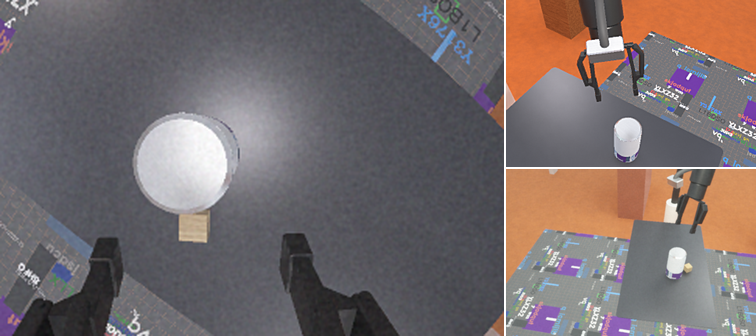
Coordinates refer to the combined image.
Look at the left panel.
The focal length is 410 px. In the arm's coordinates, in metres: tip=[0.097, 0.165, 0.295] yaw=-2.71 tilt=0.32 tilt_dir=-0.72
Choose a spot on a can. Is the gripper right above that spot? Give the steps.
Can: at (185, 162)
Where the gripper would land: (230, 185)
Error right in the picture ≈ -0.020 m
Error up in the picture ≈ 0.032 m
Picture right, in the arm's axes = (cos(yaw), sin(yaw)) = (cos(-2.71), sin(-2.71)) = (-0.908, -0.418)
Picture up, in the arm's axes = (-sin(yaw), cos(yaw)) = (0.418, -0.908)
Move = error right * picture right + error up * picture up = -0.020 * (-0.908, -0.418) + 0.032 * (0.418, -0.908) = (0.032, -0.021) m
Goal = tip + move = (0.097, 0.165) + (0.032, -0.021) = (0.129, 0.144) m
Distance to move = sqrt(0.032^2 + (-0.021)^2) = 0.038 m
Lined up (within 0.02 m)? 0.038 >= 0.02, so no
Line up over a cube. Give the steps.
Cube: at (195, 226)
Where the gripper would land: (230, 185)
Error right in the picture ≈ -0.029 m
Error up in the picture ≈ -0.033 m
Picture right, in the arm's axes = (cos(yaw), sin(yaw)) = (cos(-2.71), sin(-2.71)) = (-0.908, -0.418)
Picture up, in the arm's axes = (-sin(yaw), cos(yaw)) = (0.418, -0.908)
Move = error right * picture right + error up * picture up = -0.029 * (-0.908, -0.418) + (-0.033) * (0.418, -0.908) = (0.013, 0.042) m
Goal = tip + move = (0.097, 0.165) + (0.013, 0.042) = (0.110, 0.207) m
Distance to move = sqrt(0.013^2 + 0.042^2) = 0.044 m
Already lined up (within 0.02 m)? 0.044 >= 0.02, so no
